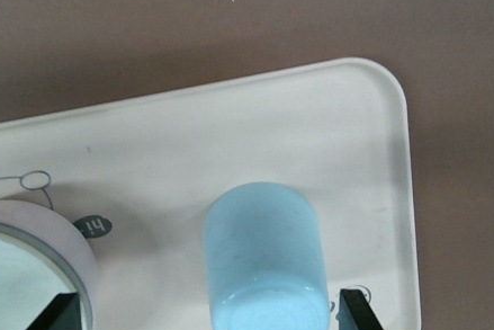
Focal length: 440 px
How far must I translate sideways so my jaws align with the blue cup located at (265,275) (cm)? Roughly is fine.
right: 2

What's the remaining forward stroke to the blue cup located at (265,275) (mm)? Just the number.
36

